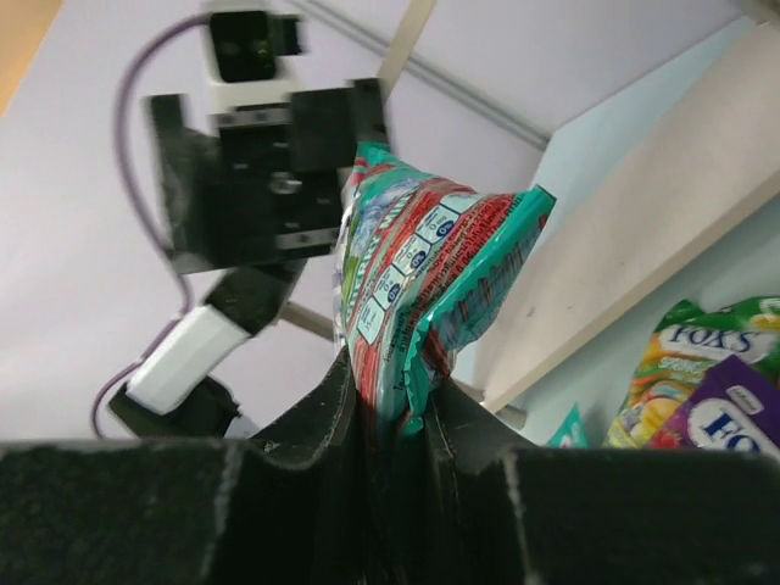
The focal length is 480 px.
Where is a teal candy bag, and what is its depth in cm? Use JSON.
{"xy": [436, 250], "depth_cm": 10.4}
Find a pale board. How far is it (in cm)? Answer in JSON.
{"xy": [702, 171], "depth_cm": 40.7}
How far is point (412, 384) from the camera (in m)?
0.097
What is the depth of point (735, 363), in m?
0.324
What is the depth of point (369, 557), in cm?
9.7
